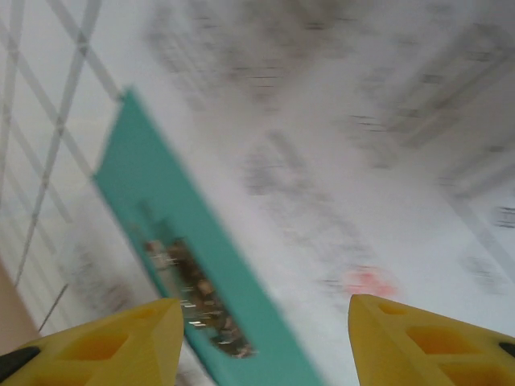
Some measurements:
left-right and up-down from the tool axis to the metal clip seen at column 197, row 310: Left 5 cm, down 12 cm.
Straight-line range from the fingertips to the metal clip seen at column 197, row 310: 17 cm.
